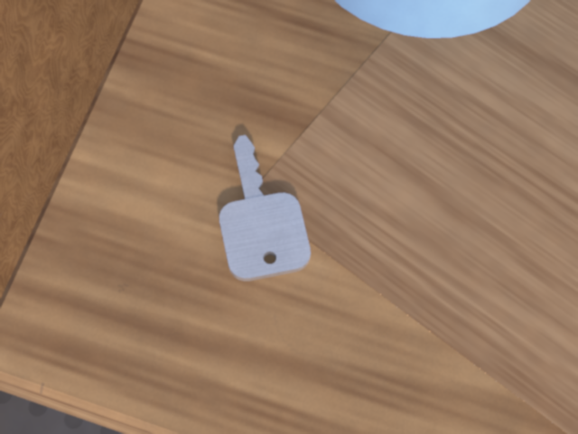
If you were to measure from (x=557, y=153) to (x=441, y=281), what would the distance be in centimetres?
5.9

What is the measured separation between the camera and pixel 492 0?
0.309 meters

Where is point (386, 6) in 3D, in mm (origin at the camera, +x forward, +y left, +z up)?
(313, -31, 67)

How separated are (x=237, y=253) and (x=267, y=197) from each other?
0.020 meters

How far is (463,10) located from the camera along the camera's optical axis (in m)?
0.310

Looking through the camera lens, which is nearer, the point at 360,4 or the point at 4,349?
the point at 4,349

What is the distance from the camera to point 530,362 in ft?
0.935

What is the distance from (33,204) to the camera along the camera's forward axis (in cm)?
91.4

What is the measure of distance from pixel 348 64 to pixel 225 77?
1.59 inches

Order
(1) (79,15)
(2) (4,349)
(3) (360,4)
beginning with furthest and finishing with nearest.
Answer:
(1) (79,15), (3) (360,4), (2) (4,349)

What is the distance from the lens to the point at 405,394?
0.281m

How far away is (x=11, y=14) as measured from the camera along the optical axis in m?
0.736

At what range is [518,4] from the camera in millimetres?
324

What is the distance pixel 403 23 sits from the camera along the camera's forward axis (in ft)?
1.045

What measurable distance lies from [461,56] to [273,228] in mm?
88

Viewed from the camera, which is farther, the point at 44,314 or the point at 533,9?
the point at 533,9

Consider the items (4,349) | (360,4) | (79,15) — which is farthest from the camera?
(79,15)

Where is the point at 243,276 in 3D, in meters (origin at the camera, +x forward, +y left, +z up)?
(0.289, 0.013, -0.017)

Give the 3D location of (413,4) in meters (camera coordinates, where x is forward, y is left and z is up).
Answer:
(0.308, -0.039, 0.067)

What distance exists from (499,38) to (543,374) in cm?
11.3

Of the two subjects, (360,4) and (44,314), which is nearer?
(44,314)

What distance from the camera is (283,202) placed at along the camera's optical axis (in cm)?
29.8

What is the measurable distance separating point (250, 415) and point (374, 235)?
0.217 ft
